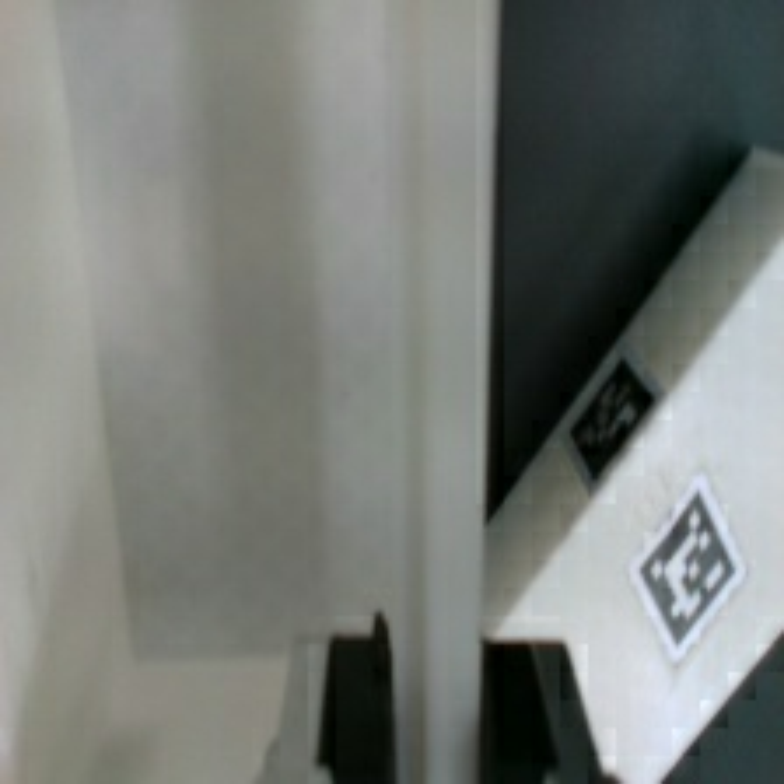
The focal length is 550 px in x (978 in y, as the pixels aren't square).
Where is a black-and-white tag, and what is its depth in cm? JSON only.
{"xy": [691, 565], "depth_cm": 15.5}
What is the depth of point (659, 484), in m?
0.15
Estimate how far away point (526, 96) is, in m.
0.16
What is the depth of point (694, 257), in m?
0.16
